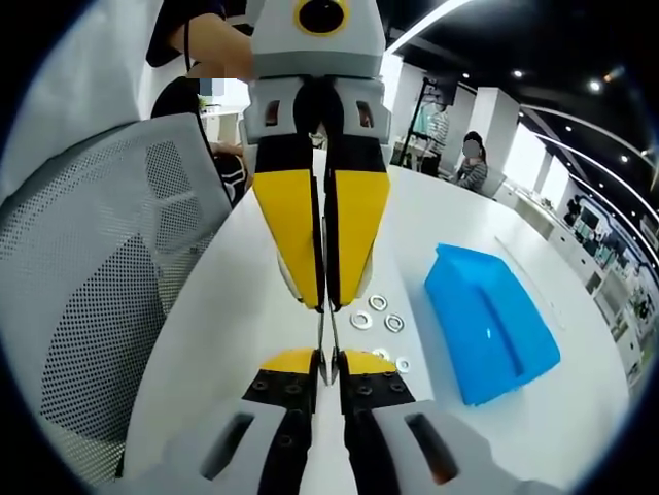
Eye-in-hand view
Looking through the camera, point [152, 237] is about 0.183 metres away.
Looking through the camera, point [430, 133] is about 1.696 metres away.
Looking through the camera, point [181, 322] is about 0.141 metres away.
